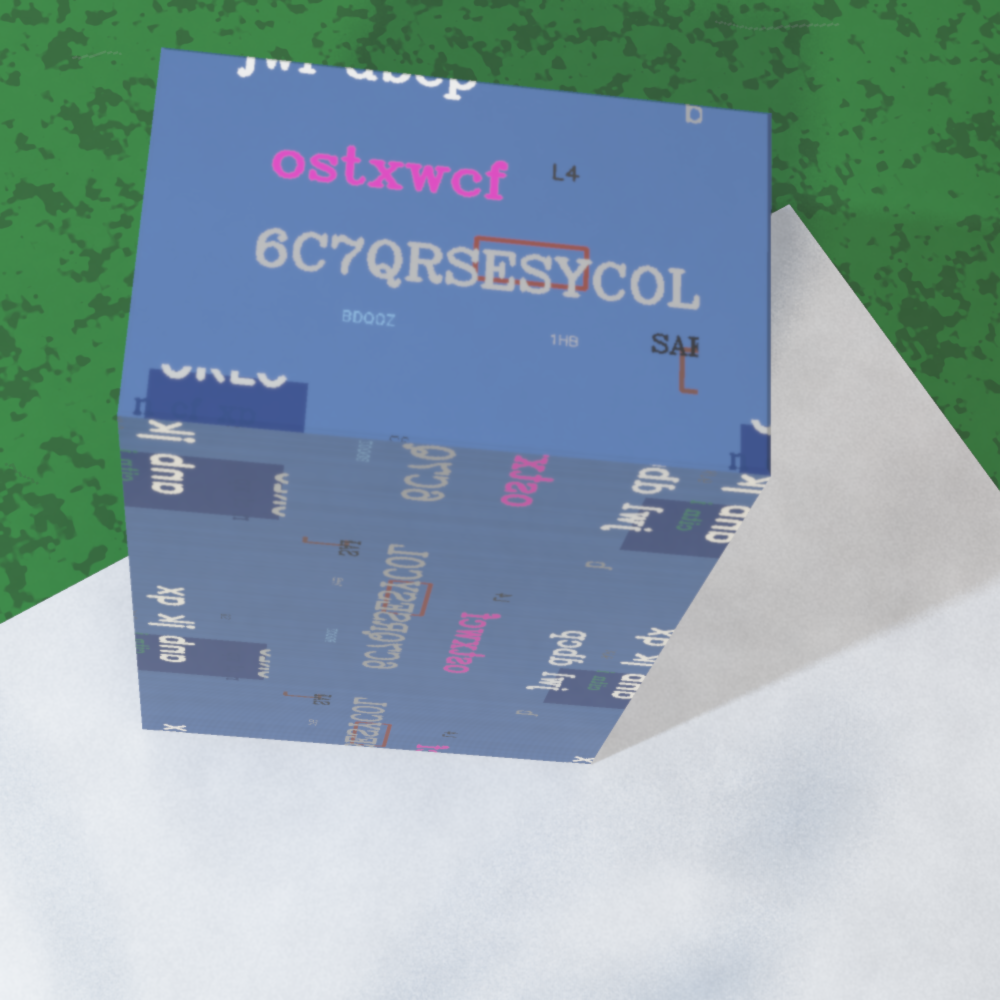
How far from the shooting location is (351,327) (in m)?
0.324

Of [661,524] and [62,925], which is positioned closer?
[661,524]

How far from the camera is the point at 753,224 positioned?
339mm

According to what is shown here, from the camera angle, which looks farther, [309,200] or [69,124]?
[69,124]

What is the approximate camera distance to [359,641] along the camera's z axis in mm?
404

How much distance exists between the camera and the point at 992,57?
1.819ft

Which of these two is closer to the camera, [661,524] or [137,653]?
[661,524]

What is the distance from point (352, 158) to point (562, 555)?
72mm

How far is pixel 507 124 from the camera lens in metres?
0.340

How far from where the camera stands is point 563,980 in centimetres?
45.7

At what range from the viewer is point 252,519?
1.150 feet

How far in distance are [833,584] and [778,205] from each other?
95 mm

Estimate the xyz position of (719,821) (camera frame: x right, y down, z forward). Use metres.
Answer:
(0.046, 0.067, 0.473)

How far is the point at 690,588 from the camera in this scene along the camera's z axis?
37.0 centimetres

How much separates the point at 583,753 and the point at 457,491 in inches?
5.61

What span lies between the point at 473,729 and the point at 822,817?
3.14 inches

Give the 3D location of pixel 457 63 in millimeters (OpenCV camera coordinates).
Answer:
(-10, -104, 535)

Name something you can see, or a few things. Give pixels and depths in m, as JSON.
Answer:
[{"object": "box", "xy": [433, 400], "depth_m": 0.322}]
